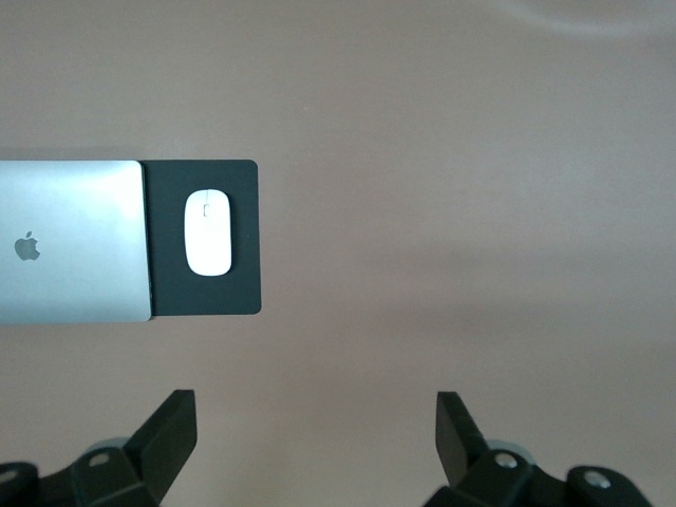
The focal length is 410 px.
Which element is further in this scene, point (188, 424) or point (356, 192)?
point (356, 192)

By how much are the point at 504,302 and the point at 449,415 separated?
499 mm

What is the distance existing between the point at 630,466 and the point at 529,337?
0.275m

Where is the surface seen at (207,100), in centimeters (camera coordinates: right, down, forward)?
(-17.3, -20.3, 52.7)

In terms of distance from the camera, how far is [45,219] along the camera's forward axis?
20.48 inches

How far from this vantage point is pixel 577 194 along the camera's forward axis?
57.6 cm

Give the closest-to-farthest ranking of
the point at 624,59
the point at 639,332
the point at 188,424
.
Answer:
the point at 188,424
the point at 624,59
the point at 639,332

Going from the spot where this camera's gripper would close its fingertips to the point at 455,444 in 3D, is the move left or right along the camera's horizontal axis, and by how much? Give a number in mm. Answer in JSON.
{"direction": "right", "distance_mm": 45}

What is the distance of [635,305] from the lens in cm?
60.2

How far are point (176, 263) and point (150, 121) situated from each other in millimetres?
186

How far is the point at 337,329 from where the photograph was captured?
57.5cm

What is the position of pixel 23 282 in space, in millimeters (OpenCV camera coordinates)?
(-413, 32, 528)

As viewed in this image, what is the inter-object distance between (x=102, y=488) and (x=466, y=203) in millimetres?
541

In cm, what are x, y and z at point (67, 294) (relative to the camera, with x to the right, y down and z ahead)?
(-36.1, 4.7, 53.4)

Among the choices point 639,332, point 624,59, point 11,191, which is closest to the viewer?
point 11,191

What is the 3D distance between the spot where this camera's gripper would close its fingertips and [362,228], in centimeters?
41.2

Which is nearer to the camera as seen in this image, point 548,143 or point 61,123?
point 61,123

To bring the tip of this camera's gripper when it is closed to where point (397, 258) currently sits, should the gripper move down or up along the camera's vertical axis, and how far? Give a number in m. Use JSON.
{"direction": "up", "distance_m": 0.062}

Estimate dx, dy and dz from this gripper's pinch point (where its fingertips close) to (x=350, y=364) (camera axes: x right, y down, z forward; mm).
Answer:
(23, 90, 419)

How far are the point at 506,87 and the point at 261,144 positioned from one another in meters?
0.339

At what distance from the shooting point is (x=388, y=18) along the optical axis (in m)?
0.530

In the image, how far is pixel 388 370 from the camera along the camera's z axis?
58.8 centimetres

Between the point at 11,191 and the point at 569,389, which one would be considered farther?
the point at 569,389

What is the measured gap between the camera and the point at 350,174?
551 millimetres

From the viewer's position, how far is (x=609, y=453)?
62.9 cm

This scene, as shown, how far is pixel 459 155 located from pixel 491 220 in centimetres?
10.0

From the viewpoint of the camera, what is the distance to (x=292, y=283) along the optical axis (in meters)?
0.563
